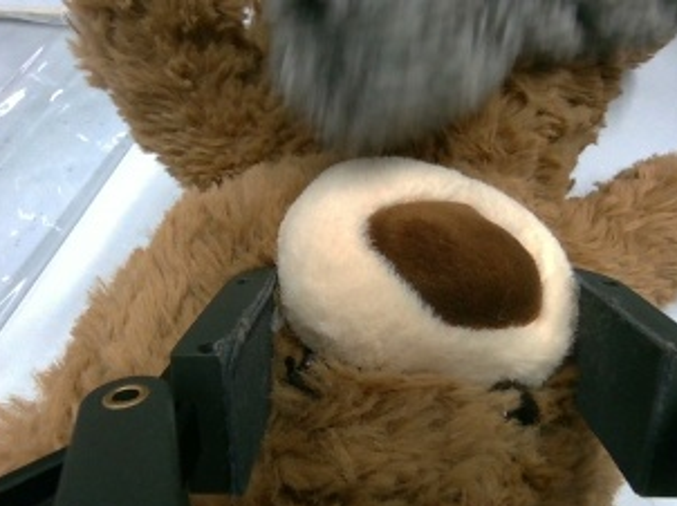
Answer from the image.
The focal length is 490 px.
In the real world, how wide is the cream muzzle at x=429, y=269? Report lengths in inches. 2.3 in
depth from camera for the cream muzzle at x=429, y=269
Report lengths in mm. 89 mm
